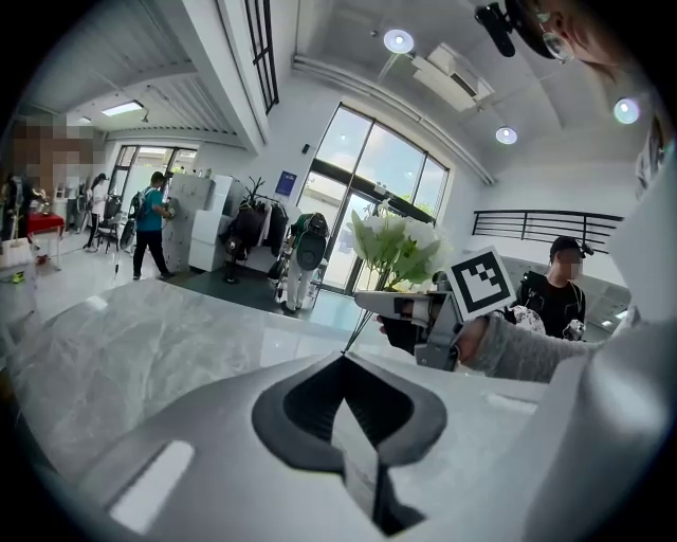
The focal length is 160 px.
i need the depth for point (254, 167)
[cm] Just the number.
255.6
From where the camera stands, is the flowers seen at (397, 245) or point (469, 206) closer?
flowers seen at (397, 245)
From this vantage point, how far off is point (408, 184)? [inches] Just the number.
142.2
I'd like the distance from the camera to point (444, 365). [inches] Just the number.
6.2
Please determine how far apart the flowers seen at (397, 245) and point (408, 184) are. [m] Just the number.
4.405
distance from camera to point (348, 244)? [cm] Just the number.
364.2
